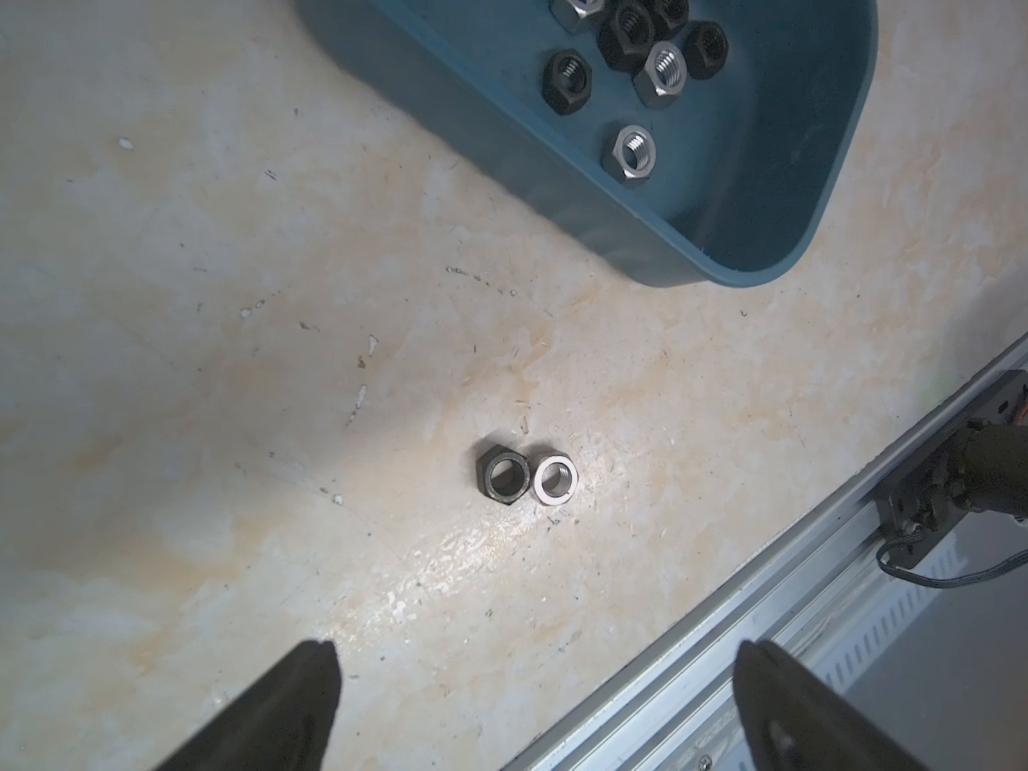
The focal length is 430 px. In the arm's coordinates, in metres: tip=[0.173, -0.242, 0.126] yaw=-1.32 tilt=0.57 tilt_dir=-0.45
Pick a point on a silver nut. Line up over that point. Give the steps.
Silver nut: at (660, 78)
Where the gripper would land: (429, 514)
Offset right in the image ≈ 0.119 m
Offset up in the image ≈ 0.205 m
Image right, in the arm's axes = (cos(yaw), sin(yaw)) = (cos(-1.32), sin(-1.32)) = (0.248, -0.969)
Image up, in the arm's axes = (-sin(yaw), cos(yaw)) = (0.969, 0.248)
Move = offset right × image right + offset up × image up = 0.119 × (0.248, -0.969) + 0.205 × (0.969, 0.248) = (0.228, -0.064) m
Target = tip + move = (0.173, -0.242) + (0.228, -0.064) = (0.401, -0.306) m
Distance to move = √(0.228² + (-0.064)²) = 0.237 m
Lined up before moving (within 0.02 m)? 0.237 ≥ 0.02, so no
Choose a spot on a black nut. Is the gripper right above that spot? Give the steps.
Black nut: at (567, 76)
Where the gripper would land: (429, 514)
Offset right in the image ≈ 0.064 m
Offset up in the image ≈ 0.192 m
Image right, in the arm's axes = (cos(yaw), sin(yaw)) = (cos(-1.32), sin(-1.32)) = (0.248, -0.969)
Image up, in the arm's axes = (-sin(yaw), cos(yaw)) = (0.969, 0.248)
Move = offset right × image right + offset up × image up = 0.064 × (0.248, -0.969) + 0.192 × (0.969, 0.248) = (0.202, -0.014) m
Target = tip + move = (0.173, -0.242) + (0.202, -0.014) = (0.375, -0.256) m
Distance to move = √(0.202² + (-0.014)²) = 0.202 m
Lined up (within 0.02 m)? 0.202 ≥ 0.02, so no
